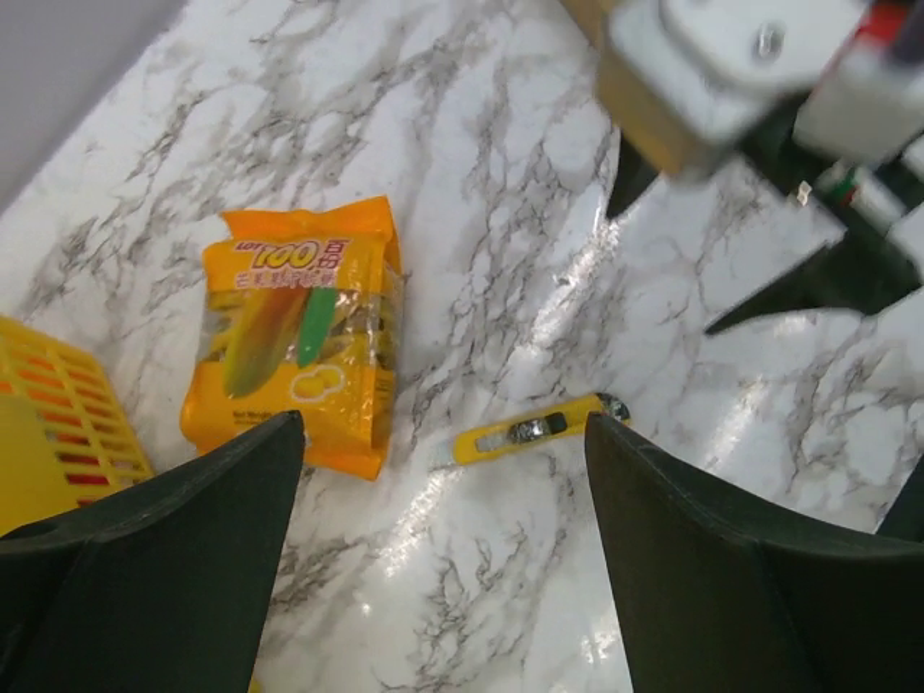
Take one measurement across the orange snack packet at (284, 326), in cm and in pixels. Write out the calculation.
True span ≈ 12.9 cm
Endpoints: (207, 316), (396, 341)
Span in pixels = √((396 − 207)² + (341 − 316)²) = 191 px
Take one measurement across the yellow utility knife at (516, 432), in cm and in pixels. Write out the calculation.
True span ≈ 12.6 cm
Endpoints: (453, 449), (624, 405)
Span in pixels = √((624 − 453)² + (449 − 405)²) = 177 px
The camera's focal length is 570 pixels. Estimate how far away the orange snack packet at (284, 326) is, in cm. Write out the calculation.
Distance from the camera = focal length × true span ÷ span in pixels = 570 × 12.9 ÷ 191 = 38.5 cm
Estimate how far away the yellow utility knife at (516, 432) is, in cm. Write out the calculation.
Distance from the camera = focal length × true span ÷ span in pixels = 570 × 12.6 ÷ 177 = 40.6 cm
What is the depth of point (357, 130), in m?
0.47
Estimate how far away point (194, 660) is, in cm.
9.0
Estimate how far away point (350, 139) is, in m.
0.47
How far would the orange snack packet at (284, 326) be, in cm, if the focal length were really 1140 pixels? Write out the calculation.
Distance from the camera = focal length × true span ÷ span in pixels = 1140 × 12.9 ÷ 191 = 77.0 cm
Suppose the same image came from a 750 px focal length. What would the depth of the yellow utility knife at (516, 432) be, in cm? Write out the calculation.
Distance from the camera = focal length × true span ÷ span in pixels = 750 × 12.6 ÷ 177 = 53.4 cm
